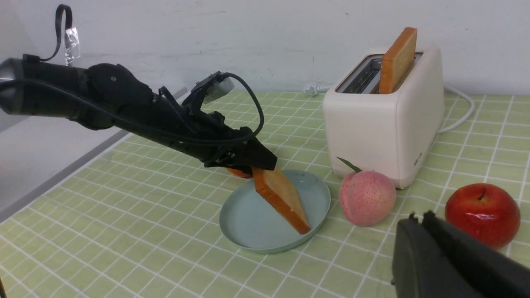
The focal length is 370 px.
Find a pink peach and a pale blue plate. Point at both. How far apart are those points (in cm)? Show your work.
Pink peach: at (367, 191), depth ≈ 51.3 cm
Pale blue plate: at (256, 229), depth ≈ 59.8 cm
Offset in the image plane ≈ 16.8 cm
Depth offset = 59.8 − 51.3 = 8.5 cm
Total distance = √(offset in the image plane² + depth offset²) = √(16.8² + 8.5²) = 18.8 cm
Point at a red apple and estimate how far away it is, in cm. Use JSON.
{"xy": [483, 212], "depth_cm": 43.2}
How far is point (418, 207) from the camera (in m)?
0.551
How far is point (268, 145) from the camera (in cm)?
82.0
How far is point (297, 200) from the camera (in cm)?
60.7
